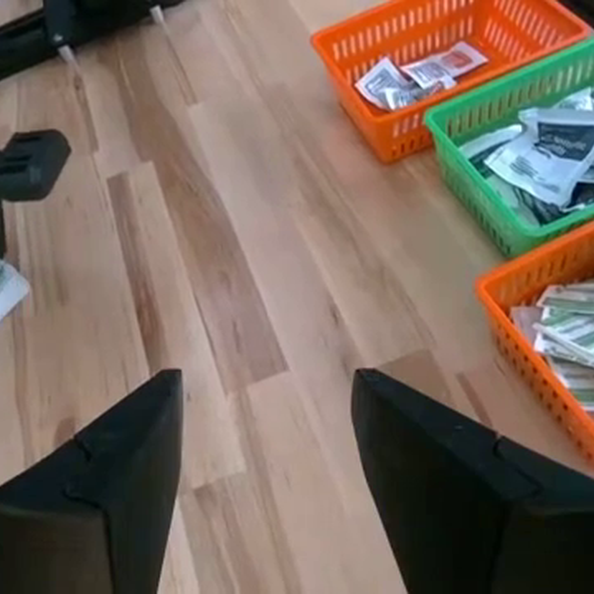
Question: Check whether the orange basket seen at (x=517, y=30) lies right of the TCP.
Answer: Yep

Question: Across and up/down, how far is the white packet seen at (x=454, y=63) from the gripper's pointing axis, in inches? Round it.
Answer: Right 7 inches, up 3 inches

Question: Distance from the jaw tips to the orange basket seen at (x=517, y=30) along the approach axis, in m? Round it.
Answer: Roughly 0.34 metres

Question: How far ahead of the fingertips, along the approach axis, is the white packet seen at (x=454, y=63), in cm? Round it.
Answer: Roughly 36 centimetres

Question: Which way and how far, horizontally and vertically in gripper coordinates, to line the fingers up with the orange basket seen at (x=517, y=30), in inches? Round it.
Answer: Right 8 inches, up 4 inches

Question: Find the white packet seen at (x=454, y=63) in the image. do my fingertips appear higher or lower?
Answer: Lower

